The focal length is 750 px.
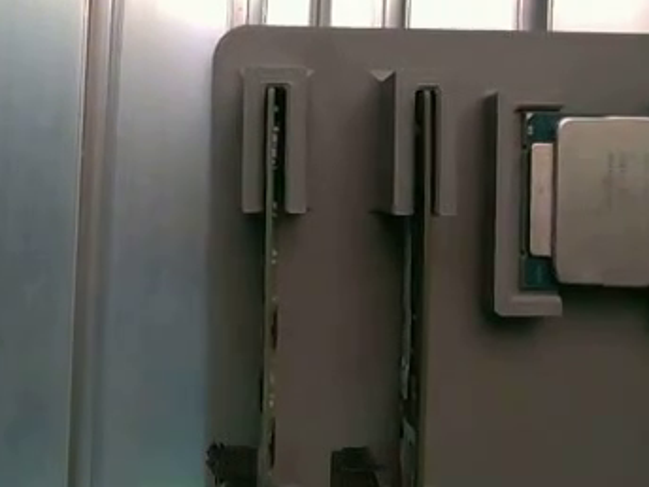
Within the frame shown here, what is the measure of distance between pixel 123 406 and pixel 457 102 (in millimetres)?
123

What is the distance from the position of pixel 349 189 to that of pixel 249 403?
6.3 cm

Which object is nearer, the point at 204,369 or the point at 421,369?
the point at 421,369

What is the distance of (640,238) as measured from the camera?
19.4 cm

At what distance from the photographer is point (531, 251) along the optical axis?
0.638 ft

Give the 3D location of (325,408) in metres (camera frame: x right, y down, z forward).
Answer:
(0.000, 0.044, 0.203)

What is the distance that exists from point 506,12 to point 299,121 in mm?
74

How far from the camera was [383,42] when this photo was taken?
0.657 ft

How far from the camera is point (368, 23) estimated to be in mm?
205

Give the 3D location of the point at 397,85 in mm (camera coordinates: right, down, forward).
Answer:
(17, -38, 179)

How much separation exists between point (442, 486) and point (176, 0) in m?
0.151

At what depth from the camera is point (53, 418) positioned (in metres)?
0.205

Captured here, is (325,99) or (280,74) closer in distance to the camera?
(280,74)

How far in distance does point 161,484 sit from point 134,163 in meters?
0.089

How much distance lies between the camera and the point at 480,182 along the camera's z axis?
20.3 cm

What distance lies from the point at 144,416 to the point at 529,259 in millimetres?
111

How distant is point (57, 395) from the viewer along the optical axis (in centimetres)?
20.5

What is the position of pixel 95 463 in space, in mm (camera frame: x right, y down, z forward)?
(-64, 61, 207)

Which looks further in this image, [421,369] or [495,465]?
[495,465]

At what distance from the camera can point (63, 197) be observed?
20.1cm

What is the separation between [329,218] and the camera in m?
0.201
